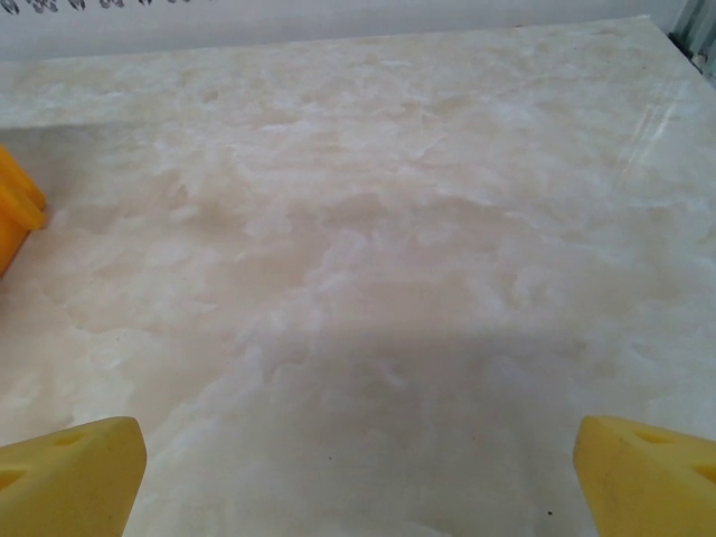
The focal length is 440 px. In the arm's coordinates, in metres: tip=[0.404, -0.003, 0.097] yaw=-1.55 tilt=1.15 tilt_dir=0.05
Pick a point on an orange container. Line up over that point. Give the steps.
Orange container: at (20, 196)
Going straight down, the gripper lands at: (379, 522)
Error right in the picture ≈ -0.193 m
Error up in the picture ≈ 0.159 m
Picture right, in the arm's axes = (cos(yaw), sin(yaw)) = (cos(-1.55), sin(-1.55)) = (0.021, -1.000)
Picture up, in the arm's axes = (-sin(yaw), cos(yaw)) = (1.000, 0.021)
Move = error right · picture right + error up · picture up = -0.193 · (0.021, -1.000) + 0.159 · (1.000, 0.021) = (0.155, 0.196) m
New position = tip + move = (0.404, -0.003) + (0.155, 0.196) = (0.559, 0.193) m
Length of the move = √(0.155² + 0.196²) = 0.250 m
Lined up already (within 0.02 m)? 0.250 ≥ 0.02, so no
